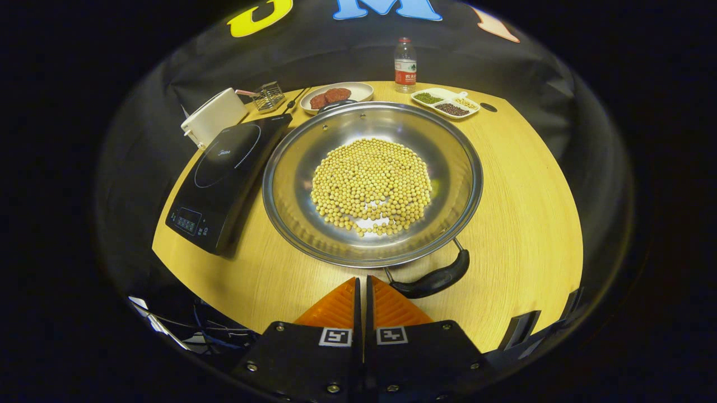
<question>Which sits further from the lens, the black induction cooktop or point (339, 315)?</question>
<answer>black induction cooktop</answer>
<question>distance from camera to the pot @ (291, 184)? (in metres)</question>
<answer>0.228</answer>
